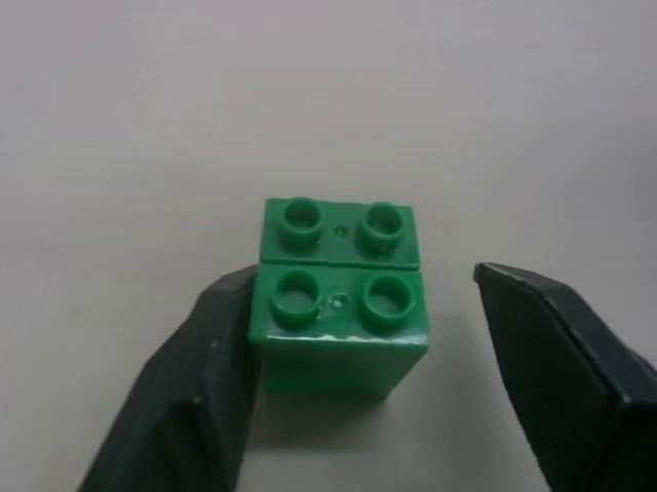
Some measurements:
### Determine whether point (245, 279) is located at a distance greater than 200 mm from the camera. Answer in JSON.
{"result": false}

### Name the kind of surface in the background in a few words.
a plain, light grey surface

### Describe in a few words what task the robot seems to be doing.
picking up or placing green toy bricks

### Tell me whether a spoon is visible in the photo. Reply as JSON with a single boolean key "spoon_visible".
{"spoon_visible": false}

### Checking: how far is point (370, 429) from my camera right now (mm)? Roughly is fine. Answer in JSON.
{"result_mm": 95}

### how far is point (399, 422) from the spot at (342, 297) in real life
[mm] Roughly is fine. Answer in JSON.
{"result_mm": 38}

### From where this photo was taken, how far away is the spot at (342, 297) (mm)? Roughly is fine. Answer in JSON.
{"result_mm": 79}

